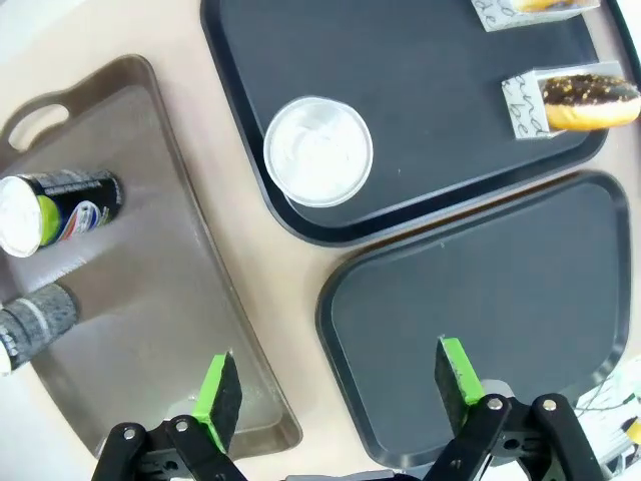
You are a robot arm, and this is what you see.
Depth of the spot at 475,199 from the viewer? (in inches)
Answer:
11.3 in
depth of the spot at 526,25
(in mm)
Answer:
244 mm
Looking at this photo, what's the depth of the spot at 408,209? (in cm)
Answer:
29.0 cm
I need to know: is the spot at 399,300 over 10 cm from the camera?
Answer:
yes
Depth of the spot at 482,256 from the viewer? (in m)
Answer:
0.300 m
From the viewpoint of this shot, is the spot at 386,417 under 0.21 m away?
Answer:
no
